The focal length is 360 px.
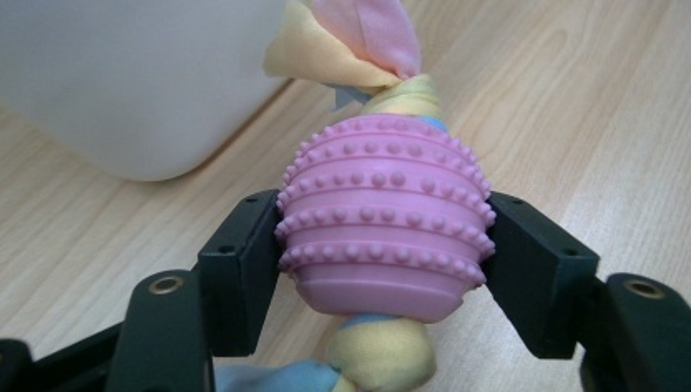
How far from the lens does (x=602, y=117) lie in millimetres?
184

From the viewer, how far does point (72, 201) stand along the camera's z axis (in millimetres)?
161

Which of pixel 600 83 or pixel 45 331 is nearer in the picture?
pixel 45 331

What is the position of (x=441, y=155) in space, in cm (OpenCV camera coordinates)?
(1.8, -0.8, 6.8)

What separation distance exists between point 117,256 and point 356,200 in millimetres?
135

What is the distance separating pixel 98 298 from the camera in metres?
0.146

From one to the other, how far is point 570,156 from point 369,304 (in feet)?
0.512

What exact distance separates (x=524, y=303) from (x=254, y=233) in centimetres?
5.6

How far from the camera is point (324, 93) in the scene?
18.7 centimetres

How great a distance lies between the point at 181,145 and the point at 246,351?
0.101 m

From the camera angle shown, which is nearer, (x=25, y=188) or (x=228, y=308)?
(x=228, y=308)

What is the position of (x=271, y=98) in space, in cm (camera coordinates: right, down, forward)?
(-3.8, -5.0, 18.5)

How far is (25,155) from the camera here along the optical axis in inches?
6.69

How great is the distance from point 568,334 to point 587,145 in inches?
5.67

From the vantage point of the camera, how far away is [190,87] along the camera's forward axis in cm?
12.6

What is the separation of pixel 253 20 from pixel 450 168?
0.335 feet

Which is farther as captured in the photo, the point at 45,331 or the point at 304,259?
the point at 45,331

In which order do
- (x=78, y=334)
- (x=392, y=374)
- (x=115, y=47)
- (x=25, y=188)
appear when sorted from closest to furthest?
1. (x=392, y=374)
2. (x=115, y=47)
3. (x=78, y=334)
4. (x=25, y=188)

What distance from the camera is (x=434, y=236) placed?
0.215 feet

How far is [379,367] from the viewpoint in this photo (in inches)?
2.48

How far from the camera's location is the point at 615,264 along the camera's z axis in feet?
0.508

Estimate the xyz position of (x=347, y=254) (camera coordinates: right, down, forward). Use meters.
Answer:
(0.000, 0.010, 0.063)

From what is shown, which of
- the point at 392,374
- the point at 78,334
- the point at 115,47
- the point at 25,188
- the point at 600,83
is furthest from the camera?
the point at 600,83
